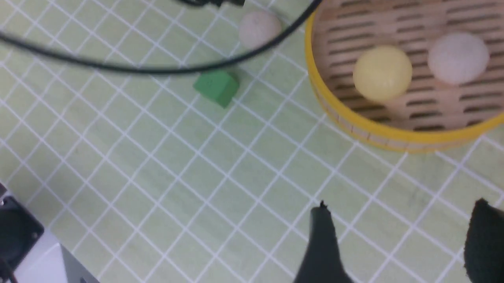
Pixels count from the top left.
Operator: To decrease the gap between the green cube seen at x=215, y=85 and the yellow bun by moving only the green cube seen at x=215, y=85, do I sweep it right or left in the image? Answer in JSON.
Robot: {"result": "right"}
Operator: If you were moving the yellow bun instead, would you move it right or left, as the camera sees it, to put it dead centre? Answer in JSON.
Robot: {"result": "left"}
